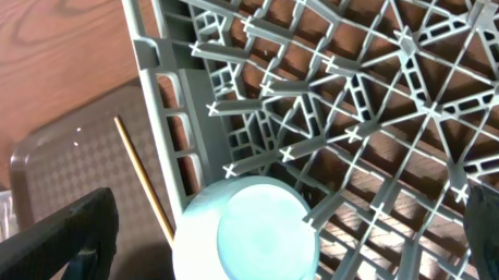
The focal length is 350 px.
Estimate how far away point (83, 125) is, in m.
0.46
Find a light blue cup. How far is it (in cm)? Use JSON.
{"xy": [245, 241], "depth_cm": 25.7}
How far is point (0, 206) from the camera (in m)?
0.48
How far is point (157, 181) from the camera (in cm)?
41.5
